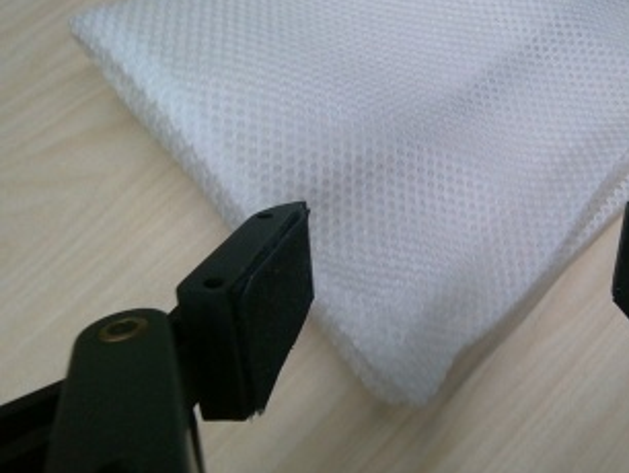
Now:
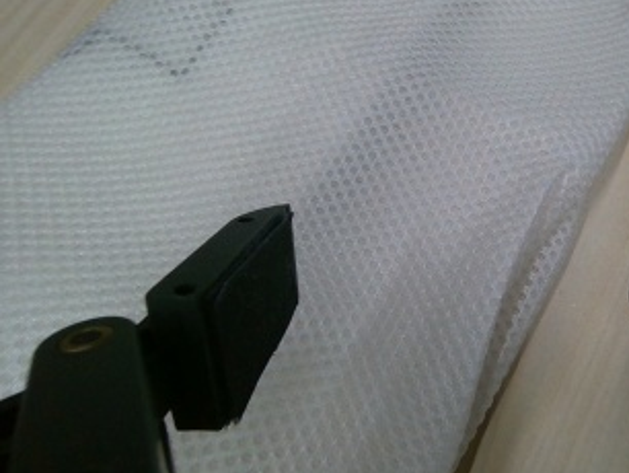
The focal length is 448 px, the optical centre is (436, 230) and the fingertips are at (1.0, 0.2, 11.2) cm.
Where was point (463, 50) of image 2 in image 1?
[615, 15]
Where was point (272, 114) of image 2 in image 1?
[463, 14]
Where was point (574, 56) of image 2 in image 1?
out of view
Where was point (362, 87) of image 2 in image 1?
[538, 16]
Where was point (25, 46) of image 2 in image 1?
out of view
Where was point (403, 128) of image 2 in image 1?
[560, 52]
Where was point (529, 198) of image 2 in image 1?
out of view
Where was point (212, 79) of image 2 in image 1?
out of view
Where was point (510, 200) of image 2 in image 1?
[624, 123]
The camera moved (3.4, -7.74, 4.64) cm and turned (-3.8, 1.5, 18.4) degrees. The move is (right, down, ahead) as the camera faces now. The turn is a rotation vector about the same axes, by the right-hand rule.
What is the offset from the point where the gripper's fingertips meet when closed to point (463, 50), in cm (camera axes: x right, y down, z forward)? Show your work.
In image 1: (615, 15)
Lens distortion: small
Corrected for the turn = (615, 15) rotated by (3.8, -1.5, -18.4) degrees = (525, -66)
Parallax in y = -66 - 50 = -116 px
Pixels from centre = -66 - 230 = -296 px
Depth = (focal length * move down - pixels from centre * move ahead) / parallax = (448 * (-7.74) - (-296) * 4.64) / (-116) = (-3467.52 - (-1373.44)) / (-116) = -2094.08 / (-116) = 18.1 cm
Right of the camera = (x - centre x) * depth / focal length = (463 - 436) * 18.1 / 448 = 1.1 cm
Down from the camera = (y - centre y) * depth / focal length = (50 - 230) * 18.1 / 448 = -7.3 cm
Offset = (right, down, depth) - fingertips = (1.1, -7.3, 18.1) - (1.0, 0.2, 11.2) = (0.1, -7.5, 6.9) cm
Between the fingers? no
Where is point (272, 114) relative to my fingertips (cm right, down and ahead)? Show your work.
In image 1: (463, 14)
Lens distortion: small
Corrected for the turn = (463, 14) rotated by (3.8, -1.5, -18.4) degrees = (375, -19)
Parallax in y = -19 - 114 = -133 px
Pixels from centre = -19 - 230 = -249 px
Depth = (focal length * move down - pixels from centre * move ahead) / parallax = (448 * (-7.74) - (-249) * 4.64) / (-133) = (-3467.52 - (-1155.36)) / (-133) = -2312.16 / (-133) = 17.4 cm
Right of the camera = (x - centre x) * depth / focal length = (272 - 436) * 17.4 / 448 = -6.4 cm
Down from the camera = (y - centre y) * depth / focal length = (114 - 230) * 17.4 / 448 = -4.5 cm
Offset = (right, down, depth) - fingertips = (-6.4, -4.5, 17.4) - (1.0, 0.2, 11.2) = (-7.4, -4.7, 6.2) cm
Between the fingers? no
